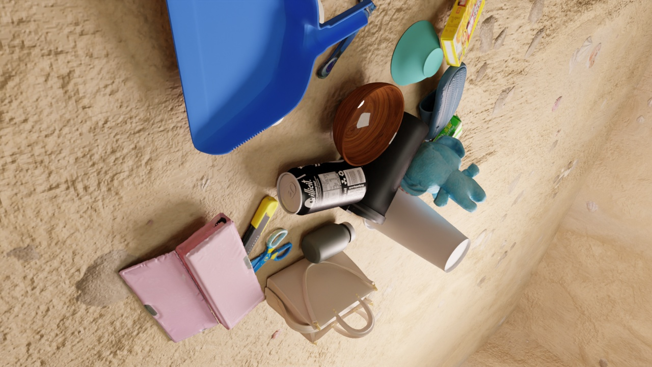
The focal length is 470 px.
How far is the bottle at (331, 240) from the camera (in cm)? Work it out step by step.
Edge pixels: (303, 253), (353, 227)
Real size across the view ~ 11.3 cm
Size in the image = sqrt((353 - 303)**2 + (253 - 227)**2) = 56 px
Distance from the camera = focal length * real size / size in the image = 470 * 11.3 / 56 = 94.8 cm
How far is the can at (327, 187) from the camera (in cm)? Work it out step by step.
Edge pixels: (277, 195), (365, 177)
Real size across the view ~ 15.5 cm
Size in the image = sqrt((365 - 277)**2 + (195 - 177)**2) = 90 px
Distance from the camera = focal length * real size / size in the image = 470 * 15.5 / 90 = 80.9 cm
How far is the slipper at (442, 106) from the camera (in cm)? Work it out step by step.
Edge pixels: (462, 62), (427, 140)
Real size across the view ~ 17.4 cm
Size in the image = sqrt((462 - 427)**2 + (140 - 62)**2) = 85 px
Distance from the camera = focal length * real size / size in the image = 470 * 17.4 / 85 = 96.2 cm
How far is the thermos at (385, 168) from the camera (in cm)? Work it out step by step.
Edge pixels: (411, 114), (360, 216)
Real size across the view ~ 22.1 cm
Size in the image = sqrt((411 - 360)**2 + (216 - 114)**2) = 114 px
Distance from the camera = focal length * real size / size in the image = 470 * 22.1 / 114 = 91.1 cm
